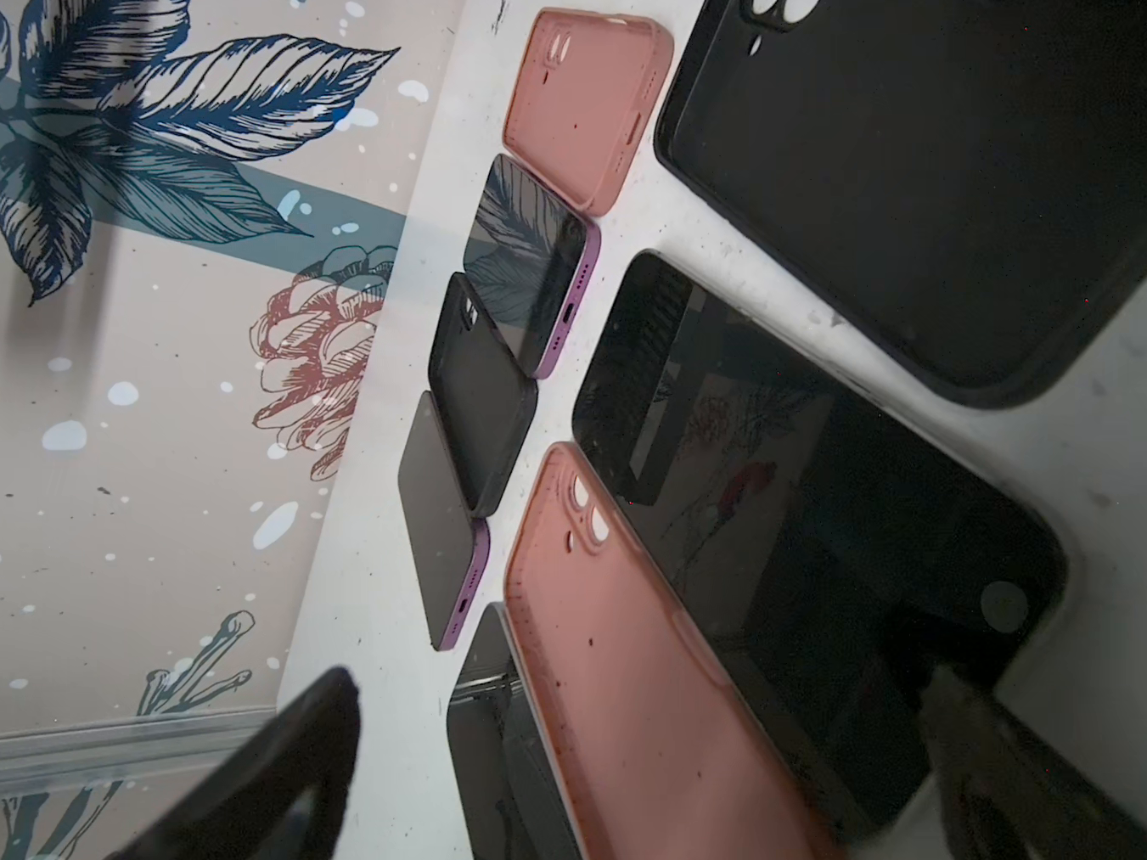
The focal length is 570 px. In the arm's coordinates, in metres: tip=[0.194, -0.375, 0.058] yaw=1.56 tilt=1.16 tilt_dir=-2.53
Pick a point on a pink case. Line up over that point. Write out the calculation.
Pink case: at (598, 59)
Where the gripper would land: (816, 678)
Error right in the picture ≈ -0.084 m
Error up in the picture ≈ 0.237 m
Picture right, in the arm's axes = (cos(yaw), sin(yaw)) = (cos(1.56), sin(1.56)) = (0.011, 1.000)
Picture up, in the arm's axes = (-sin(yaw), cos(yaw)) = (-1.000, 0.011)
Move = error right × picture right + error up × picture up = -0.084 × (0.011, 1.000) + 0.237 × (-1.000, 0.011) = (-0.238, -0.081) m
Target = tip + move = (0.194, -0.375) + (-0.238, -0.081) = (-0.044, -0.456) m
Distance to move = √((-0.238)² + (-0.081)²) = 0.251 m
Already lined up (within 0.02 m)? 0.251 ≥ 0.02, so no
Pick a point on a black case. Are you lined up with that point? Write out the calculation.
Black case: at (965, 159)
Where the gripper would land: (816, 678)
Error right in the picture ≈ 0.051 m
Error up in the picture ≈ 0.093 m
Picture right, in the arm's axes = (cos(yaw), sin(yaw)) = (cos(1.56), sin(1.56)) = (0.011, 1.000)
Picture up, in the arm's axes = (-sin(yaw), cos(yaw)) = (-1.000, 0.011)
Move = error right × picture right + error up × picture up = 0.051 × (0.011, 1.000) + 0.093 × (-1.000, 0.011) = (-0.092, 0.052) m
Target = tip + move = (0.194, -0.375) + (-0.092, 0.052) = (0.102, -0.323) m
Distance to move = √((-0.092)² + 0.052²) = 0.106 m
Lined up (within 0.02 m)? 0.106 ≥ 0.02, so no
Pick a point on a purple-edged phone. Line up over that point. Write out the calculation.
Purple-edged phone: at (535, 247)
Where the gripper would land: (816, 678)
Error right in the picture ≈ -0.135 m
Error up in the picture ≈ 0.167 m
Picture right, in the arm's axes = (cos(yaw), sin(yaw)) = (cos(1.56), sin(1.56)) = (0.011, 1.000)
Picture up, in the arm's axes = (-sin(yaw), cos(yaw)) = (-1.000, 0.011)
Move = error right × picture right + error up × picture up = -0.135 × (0.011, 1.000) + 0.167 × (-1.000, 0.011) = (-0.168, -0.133) m
Target = tip + move = (0.194, -0.375) + (-0.168, -0.133) = (0.026, -0.508) m
Distance to move = √((-0.168)² + (-0.133)²) = 0.214 m
Already lined up (within 0.02 m)? 0.214 ≥ 0.02, so no
